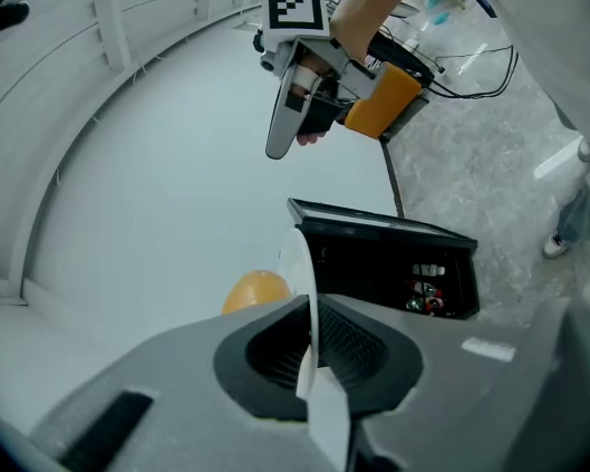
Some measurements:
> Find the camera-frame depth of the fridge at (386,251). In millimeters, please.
Approximately 584 mm
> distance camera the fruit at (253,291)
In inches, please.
Approximately 5.1 in
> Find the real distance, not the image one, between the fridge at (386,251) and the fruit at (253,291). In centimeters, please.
Approximately 58.8 cm
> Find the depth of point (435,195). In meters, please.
Approximately 0.926 m
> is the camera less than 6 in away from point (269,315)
Yep
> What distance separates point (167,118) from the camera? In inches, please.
Approximately 33.6 in
